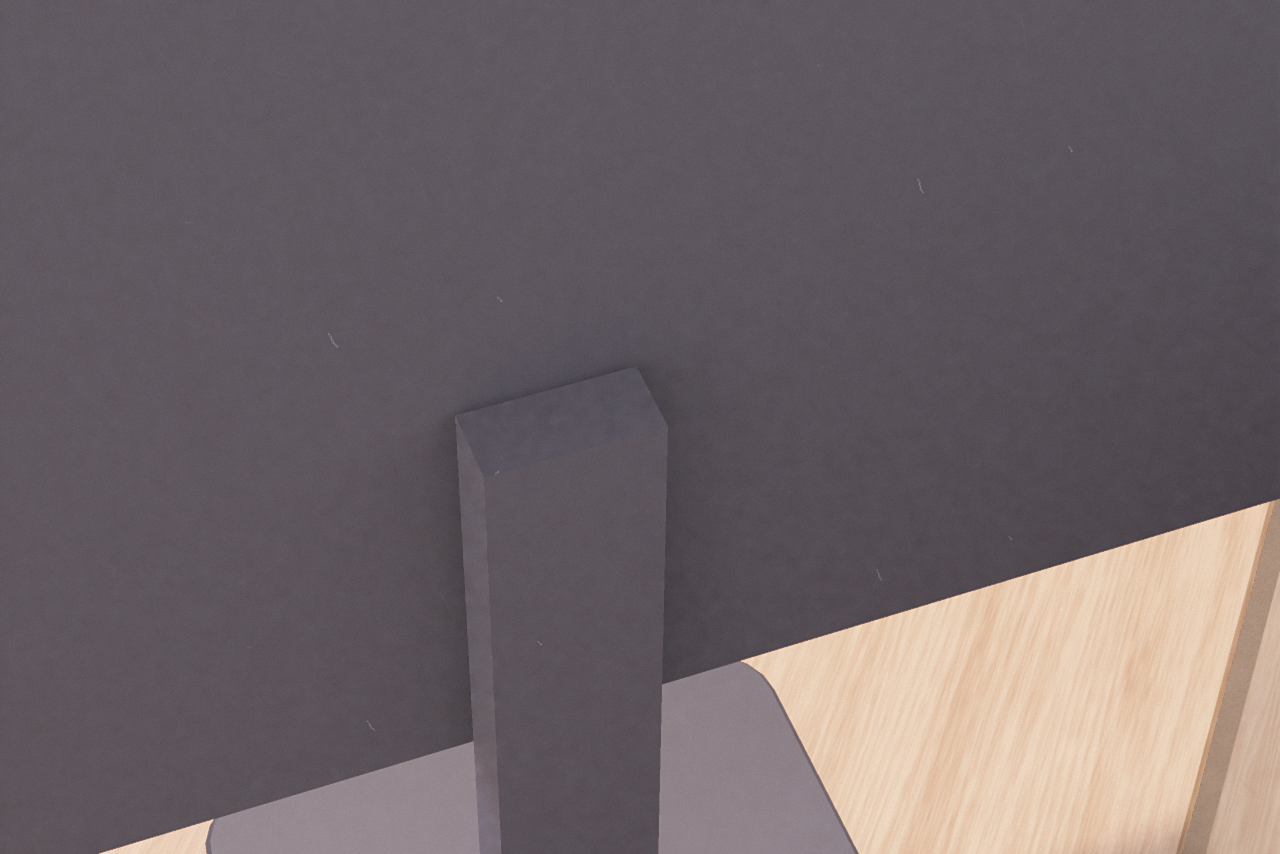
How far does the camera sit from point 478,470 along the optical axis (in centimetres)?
83.6

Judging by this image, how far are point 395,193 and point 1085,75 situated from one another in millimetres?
204

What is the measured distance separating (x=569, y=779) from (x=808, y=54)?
0.271 meters

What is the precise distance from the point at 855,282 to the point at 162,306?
210 mm

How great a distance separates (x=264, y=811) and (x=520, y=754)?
182mm

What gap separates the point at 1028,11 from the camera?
817 mm

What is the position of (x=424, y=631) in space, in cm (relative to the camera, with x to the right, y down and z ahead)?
(-6.6, 6.3, 91.4)

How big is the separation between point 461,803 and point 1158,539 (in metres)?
0.303

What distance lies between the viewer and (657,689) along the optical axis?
93.4 centimetres

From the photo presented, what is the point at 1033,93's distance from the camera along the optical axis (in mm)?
842

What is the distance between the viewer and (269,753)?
93.0cm

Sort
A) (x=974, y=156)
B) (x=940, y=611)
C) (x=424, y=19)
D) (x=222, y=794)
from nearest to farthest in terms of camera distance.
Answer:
1. (x=424, y=19)
2. (x=974, y=156)
3. (x=222, y=794)
4. (x=940, y=611)

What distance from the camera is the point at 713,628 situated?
969mm

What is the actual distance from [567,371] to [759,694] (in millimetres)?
297

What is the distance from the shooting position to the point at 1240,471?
3.333ft

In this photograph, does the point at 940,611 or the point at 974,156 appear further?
the point at 940,611

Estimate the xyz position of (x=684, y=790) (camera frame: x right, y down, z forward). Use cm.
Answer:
(1.6, 13.3, 108.9)

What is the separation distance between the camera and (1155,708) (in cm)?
112.8

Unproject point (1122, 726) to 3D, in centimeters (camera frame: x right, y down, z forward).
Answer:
(18.1, 11.3, 112.2)

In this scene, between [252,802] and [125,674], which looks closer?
[125,674]

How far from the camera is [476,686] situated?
930 millimetres

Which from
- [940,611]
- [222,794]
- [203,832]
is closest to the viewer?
[222,794]
